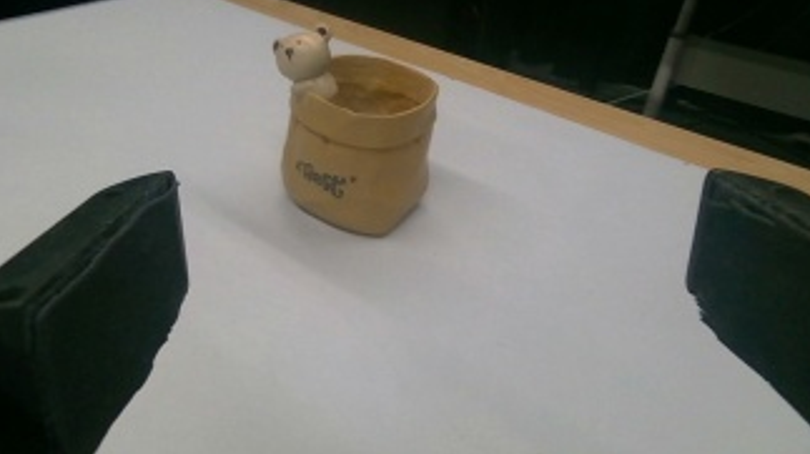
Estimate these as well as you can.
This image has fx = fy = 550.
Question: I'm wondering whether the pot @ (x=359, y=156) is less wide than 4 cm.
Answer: No.

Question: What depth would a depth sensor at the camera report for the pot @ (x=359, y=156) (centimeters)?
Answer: 27.2

